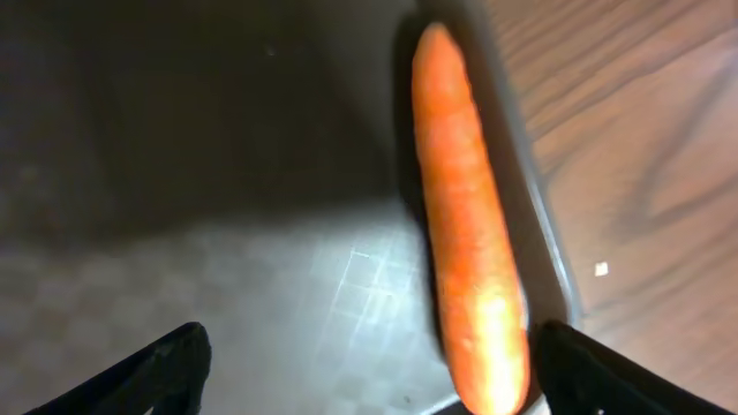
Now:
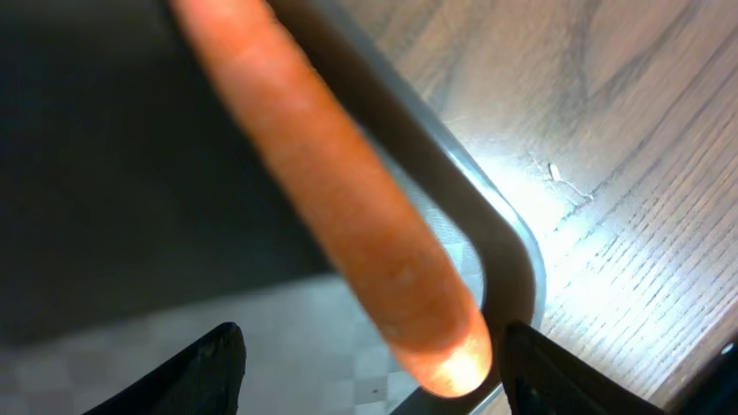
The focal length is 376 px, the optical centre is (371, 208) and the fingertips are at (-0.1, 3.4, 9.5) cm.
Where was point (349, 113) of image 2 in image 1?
[494, 176]
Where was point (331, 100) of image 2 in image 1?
[487, 164]
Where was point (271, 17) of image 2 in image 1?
[474, 100]
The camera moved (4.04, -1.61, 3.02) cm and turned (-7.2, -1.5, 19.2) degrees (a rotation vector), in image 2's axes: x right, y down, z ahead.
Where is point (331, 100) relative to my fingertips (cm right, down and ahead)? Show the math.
Match in image 1: (487, 164)
Lens distortion: small
With the camera's turn undone = (487, 164) rotated by (7.2, 1.5, -19.2) degrees = (471, 76)
Shift in x = 471 - 331 = 140 px
Pixels from centre = 471 - 371 = 100 px
Depth = (focal length * move right - pixels from centre * move ahead) / shift = (376 * 4.04 - 100 * 3.02) / 140 = (1519.04 - 302) / 140 = 1217.04 / 140 = 8.7 cm
Right of the camera = (x - centre x) * depth / focal length = (331 - 371) * 8.7 / 376 = -0.9 cm
Down from the camera = (y - centre y) * depth / focal length = (100 - 208) * 8.7 / 376 = -2.5 cm
Offset = (right, down, depth) - fingertips = (-0.9, -2.5, 8.7) - (-0.1, 3.4, 9.5) = (-0.8, -5.9, -0.8) cm
If I closed now, would that point be between the fingertips? no
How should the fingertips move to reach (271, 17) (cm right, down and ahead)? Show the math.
Match in image 1: (474, 100)
Lens distortion: small
With the camera's turn undone = (474, 100) rotated by (7.2, 1.5, -19.2) degrees = (438, 15)
Shift in x = 438 - 271 = 167 px
Pixels from centre = 438 - 371 = 67 px
Depth = (focal length * move right - pixels from centre * move ahead) / shift = (376 * 4.04 - 67 * 3.02) / 167 = (1519.04 - 202.34) / 167 = 1316.7 / 167 = 7.9 cm
Right of the camera = (x - centre x) * depth / focal length = (271 - 371) * 7.9 / 376 = -2.1 cm
Down from the camera = (y - centre y) * depth / focal length = (17 - 208) * 7.9 / 376 = -4.0 cm
Offset = (right, down, depth) - fingertips = (-2.1, -4.0, 7.9) - (-0.1, 3.4, 9.5) = (-2.0, -7.4, -1.6) cm
If I closed now, would that point be between the fingertips? no
